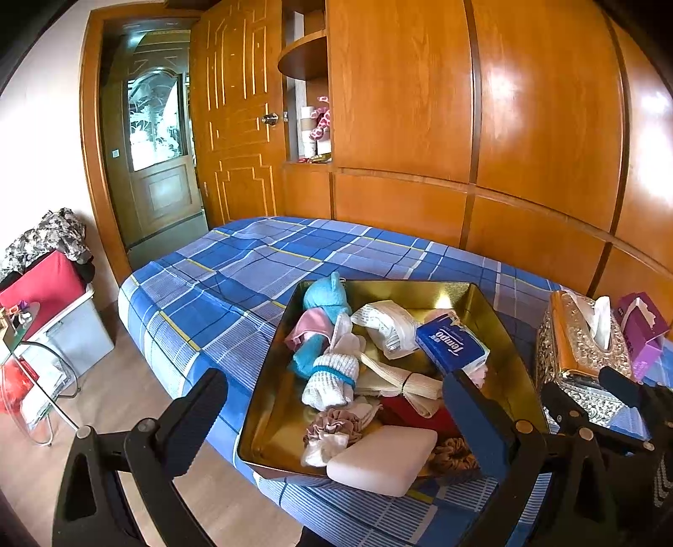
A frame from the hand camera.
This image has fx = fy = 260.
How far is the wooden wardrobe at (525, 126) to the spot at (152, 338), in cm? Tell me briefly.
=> Close to 84.7 centimetres.
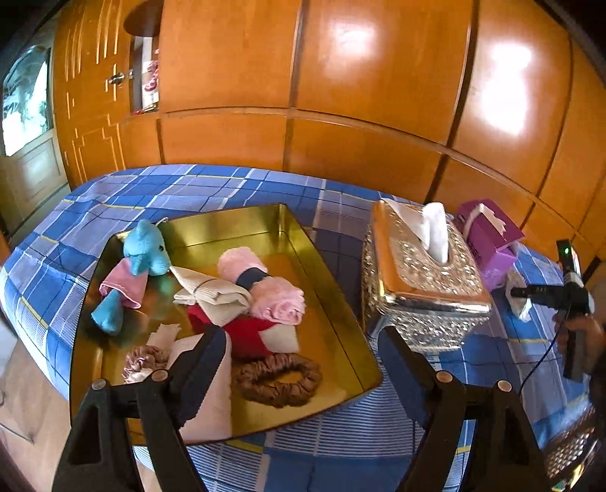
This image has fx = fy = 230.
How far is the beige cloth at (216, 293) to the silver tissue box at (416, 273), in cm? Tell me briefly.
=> Close to 17.3 centimetres.
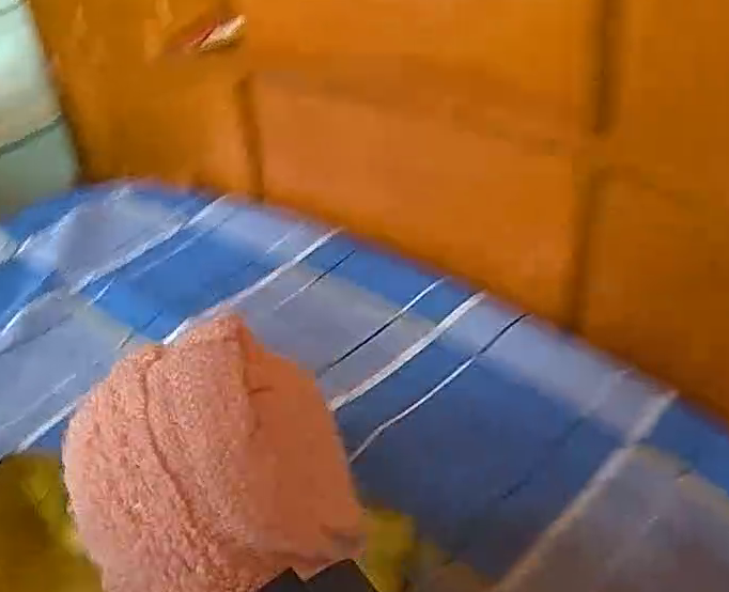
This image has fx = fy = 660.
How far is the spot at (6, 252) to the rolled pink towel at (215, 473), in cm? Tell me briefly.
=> Close to 77.0 centimetres.
